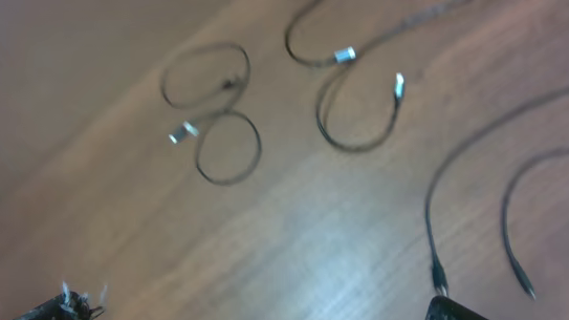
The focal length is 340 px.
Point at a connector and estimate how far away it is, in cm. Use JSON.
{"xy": [185, 130], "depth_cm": 58.9}
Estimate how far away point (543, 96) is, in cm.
41.3
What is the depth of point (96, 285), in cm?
55.4
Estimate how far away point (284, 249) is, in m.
0.466
